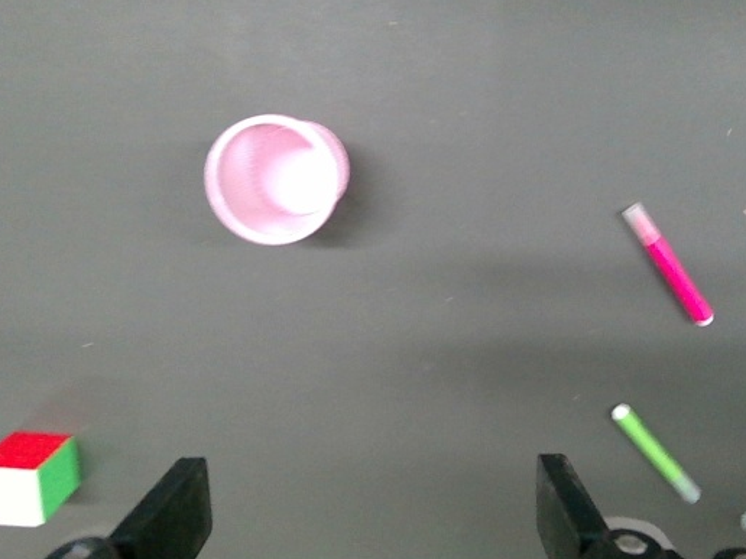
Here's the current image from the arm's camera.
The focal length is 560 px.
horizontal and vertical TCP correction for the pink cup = Left 10.5 centimeters; up 12.7 centimeters
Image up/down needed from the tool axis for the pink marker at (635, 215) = Up
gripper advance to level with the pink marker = 33.4 centimeters
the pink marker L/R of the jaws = Right
